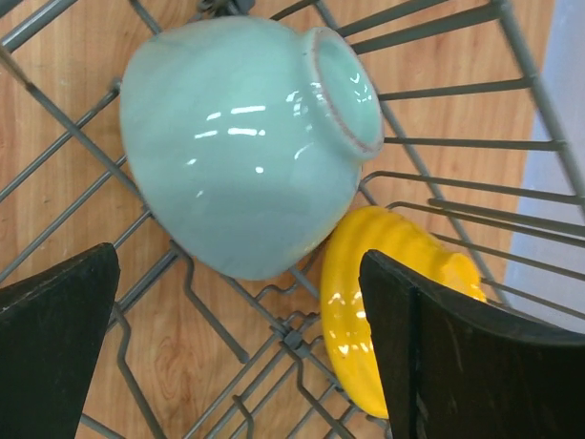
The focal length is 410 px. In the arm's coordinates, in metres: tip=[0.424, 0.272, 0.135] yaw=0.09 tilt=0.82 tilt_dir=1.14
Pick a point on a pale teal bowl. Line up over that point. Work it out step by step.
Pale teal bowl: at (250, 114)
Spot straight below the gripper: (232, 254)
Gap right in the image ≈ 0.004 m
Gap up in the image ≈ 0.051 m
Image right, in the arm's axes = (cos(yaw), sin(yaw)) = (cos(0.09), sin(0.09)) = (0.996, 0.090)
Image up, in the arm's axes = (-sin(yaw), cos(yaw)) = (-0.090, 0.996)
Move = gap right × image right + gap up × image up = 0.004 × (0.996, 0.090) + 0.051 × (-0.090, 0.996) = (-0.001, 0.051) m
Goal = tip + move = (0.424, 0.272) + (-0.001, 0.051) = (0.423, 0.323) m
Distance to move = √((-0.001)² + 0.051²) = 0.051 m
Lined up to begin with (within 0.02 m)? 0.051 ≥ 0.02, so no
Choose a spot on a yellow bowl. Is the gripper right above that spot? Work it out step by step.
Yellow bowl: at (371, 229)
Spot straight below the gripper: (232, 254)
Gap right in the image ≈ 0.103 m
Gap up in the image ≈ -0.010 m, ignoring height (the point only appears above the landing spot because of the viewpoint)
Image right, in the arm's axes = (cos(yaw), sin(yaw)) = (cos(0.09), sin(0.09)) = (0.996, 0.090)
Image up, in the arm's axes = (-sin(yaw), cos(yaw)) = (-0.090, 0.996)
Move = gap right × image right + gap up × image up = 0.103 × (0.996, 0.090) + (-0.010) × (-0.090, 0.996) = (0.103, -0.001) m
Goal = tip + move = (0.424, 0.272) + (0.103, -0.001) = (0.527, 0.271) m
Distance to move = √(0.103² + (-0.001)²) = 0.103 m
Lined up (within 0.02 m)? 0.103 ≥ 0.02, so no
